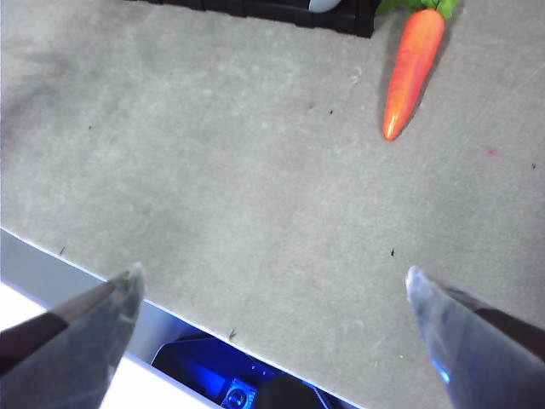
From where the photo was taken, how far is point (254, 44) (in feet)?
1.538

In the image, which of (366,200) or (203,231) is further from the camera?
(203,231)

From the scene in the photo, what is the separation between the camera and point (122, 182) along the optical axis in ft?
1.430

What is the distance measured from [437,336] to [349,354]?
22.6cm

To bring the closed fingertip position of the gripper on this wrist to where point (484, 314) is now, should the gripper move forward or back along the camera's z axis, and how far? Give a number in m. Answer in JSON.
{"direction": "back", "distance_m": 0.035}

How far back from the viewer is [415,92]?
37.9cm

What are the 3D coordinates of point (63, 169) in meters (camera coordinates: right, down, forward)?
(-0.258, -0.040, 0.462)

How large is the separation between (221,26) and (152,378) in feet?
1.350

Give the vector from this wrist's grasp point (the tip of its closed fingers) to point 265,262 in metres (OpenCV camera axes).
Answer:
(-0.013, 0.031, 0.234)

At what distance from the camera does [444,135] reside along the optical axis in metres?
0.374

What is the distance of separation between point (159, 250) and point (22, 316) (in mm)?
163

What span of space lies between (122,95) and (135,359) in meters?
0.315

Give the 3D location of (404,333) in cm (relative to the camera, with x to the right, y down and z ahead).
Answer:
(10.3, 10.8, 32.0)

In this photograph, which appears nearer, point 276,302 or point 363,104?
point 276,302

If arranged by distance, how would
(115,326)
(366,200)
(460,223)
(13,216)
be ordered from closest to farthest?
(115,326)
(460,223)
(366,200)
(13,216)

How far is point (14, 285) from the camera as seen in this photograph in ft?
1.380

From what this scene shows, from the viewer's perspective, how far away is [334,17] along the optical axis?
1.413 feet

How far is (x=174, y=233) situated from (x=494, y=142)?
1.061ft

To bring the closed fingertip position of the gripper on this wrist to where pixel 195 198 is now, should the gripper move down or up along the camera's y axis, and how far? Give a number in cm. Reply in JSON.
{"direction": "up", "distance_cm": 3.1}

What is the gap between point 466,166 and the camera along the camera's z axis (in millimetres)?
358

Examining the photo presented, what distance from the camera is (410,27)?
38.9 centimetres

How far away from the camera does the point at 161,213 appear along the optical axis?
411 mm

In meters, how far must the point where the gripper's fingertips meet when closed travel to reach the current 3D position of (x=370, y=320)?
0.223

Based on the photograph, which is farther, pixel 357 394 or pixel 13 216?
pixel 13 216

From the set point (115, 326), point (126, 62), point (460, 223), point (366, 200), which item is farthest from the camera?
point (126, 62)

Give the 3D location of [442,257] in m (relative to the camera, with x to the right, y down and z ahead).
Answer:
(0.141, 0.047, 0.334)

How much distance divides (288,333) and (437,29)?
1.069 ft
